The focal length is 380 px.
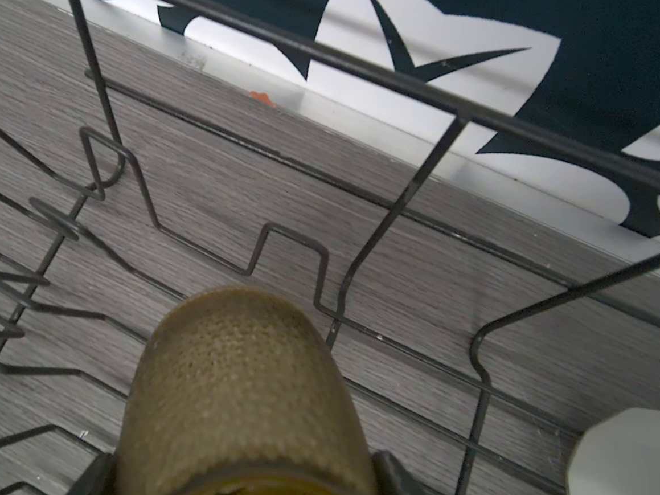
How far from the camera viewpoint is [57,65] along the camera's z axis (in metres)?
0.225

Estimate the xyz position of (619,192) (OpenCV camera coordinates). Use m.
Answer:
(0.168, -0.031, 0.278)

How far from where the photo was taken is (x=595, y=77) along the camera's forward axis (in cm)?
22.2

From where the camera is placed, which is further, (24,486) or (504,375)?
(504,375)

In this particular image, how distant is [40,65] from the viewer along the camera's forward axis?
22.3 cm

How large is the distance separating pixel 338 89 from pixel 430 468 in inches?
8.68

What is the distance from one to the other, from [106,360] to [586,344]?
0.263 metres

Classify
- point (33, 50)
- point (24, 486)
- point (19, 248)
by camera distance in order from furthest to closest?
1. point (33, 50)
2. point (19, 248)
3. point (24, 486)

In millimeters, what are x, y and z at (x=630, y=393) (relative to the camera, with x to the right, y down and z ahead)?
(153, 73, 244)

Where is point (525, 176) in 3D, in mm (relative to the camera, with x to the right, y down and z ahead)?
(123, -44, 289)

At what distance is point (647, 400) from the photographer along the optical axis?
9.64 inches

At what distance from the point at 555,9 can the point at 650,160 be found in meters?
0.104

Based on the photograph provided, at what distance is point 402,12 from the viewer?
21.9 centimetres

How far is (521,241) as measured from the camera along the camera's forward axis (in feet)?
0.845

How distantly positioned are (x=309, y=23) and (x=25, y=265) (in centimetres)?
21.8

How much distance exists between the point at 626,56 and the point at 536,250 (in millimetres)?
97

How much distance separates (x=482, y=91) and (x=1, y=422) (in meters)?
0.314

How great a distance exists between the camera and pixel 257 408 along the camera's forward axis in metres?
0.074

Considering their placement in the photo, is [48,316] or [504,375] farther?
[504,375]

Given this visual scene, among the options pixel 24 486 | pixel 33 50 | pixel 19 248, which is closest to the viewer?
pixel 24 486

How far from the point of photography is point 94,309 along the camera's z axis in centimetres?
18.9

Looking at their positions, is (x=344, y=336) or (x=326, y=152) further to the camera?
(x=326, y=152)

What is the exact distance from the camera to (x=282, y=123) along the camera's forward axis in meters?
0.247
